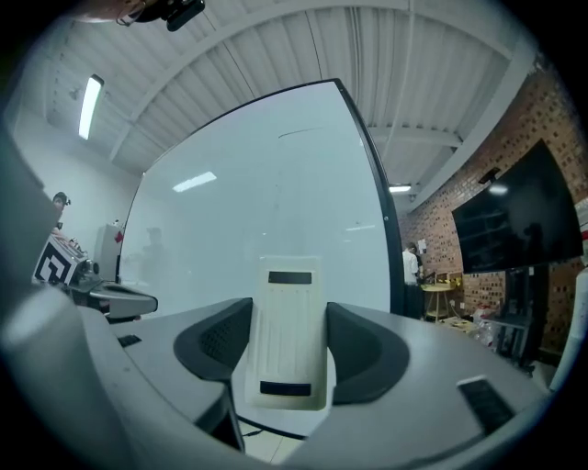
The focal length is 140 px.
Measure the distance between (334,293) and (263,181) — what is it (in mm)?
206

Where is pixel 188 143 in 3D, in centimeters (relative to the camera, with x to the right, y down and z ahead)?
(-36.9, -31.3, 36.4)

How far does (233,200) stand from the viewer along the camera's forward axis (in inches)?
9.33

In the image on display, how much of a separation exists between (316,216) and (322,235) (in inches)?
1.12

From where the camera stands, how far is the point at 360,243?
0.165 metres

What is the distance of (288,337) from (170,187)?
49.6 centimetres

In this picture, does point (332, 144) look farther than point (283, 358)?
Yes

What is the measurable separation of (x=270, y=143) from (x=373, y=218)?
235mm

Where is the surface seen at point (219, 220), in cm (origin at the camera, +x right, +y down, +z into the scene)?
(-13.8, -2.3, 23.6)

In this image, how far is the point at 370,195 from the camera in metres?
0.176

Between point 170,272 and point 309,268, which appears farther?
point 170,272

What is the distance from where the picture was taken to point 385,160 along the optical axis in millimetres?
1669

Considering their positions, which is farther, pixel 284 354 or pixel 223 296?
pixel 223 296

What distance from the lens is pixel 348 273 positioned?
161mm

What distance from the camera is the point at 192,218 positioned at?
0.261 metres

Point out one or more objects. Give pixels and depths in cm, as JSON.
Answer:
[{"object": "eraser", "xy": [286, 335], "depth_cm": 7.9}]

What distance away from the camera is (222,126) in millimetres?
321

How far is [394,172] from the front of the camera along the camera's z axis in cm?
187.7
